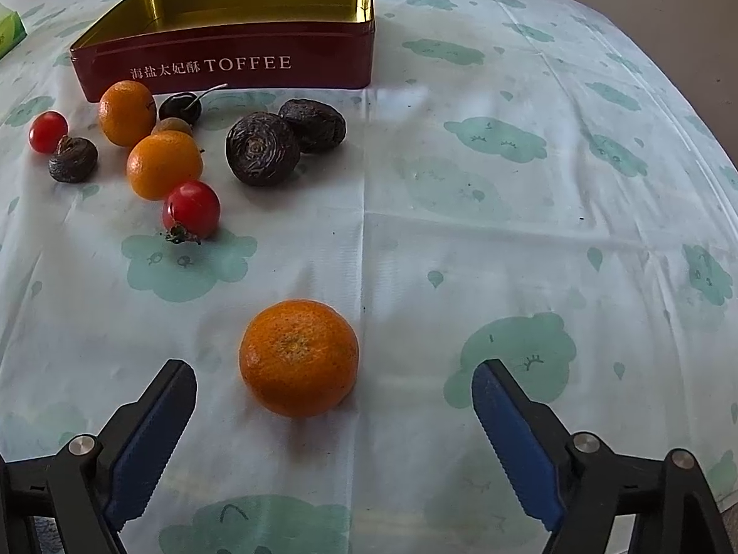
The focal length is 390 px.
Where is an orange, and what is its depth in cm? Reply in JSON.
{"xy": [297, 349], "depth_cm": 12.0}
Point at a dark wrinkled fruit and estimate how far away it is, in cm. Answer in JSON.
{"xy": [262, 148], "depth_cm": 18.0}
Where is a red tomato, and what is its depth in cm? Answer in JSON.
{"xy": [46, 131], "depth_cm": 20.3}
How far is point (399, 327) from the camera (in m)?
0.156
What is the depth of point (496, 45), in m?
0.315
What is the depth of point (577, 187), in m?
0.209
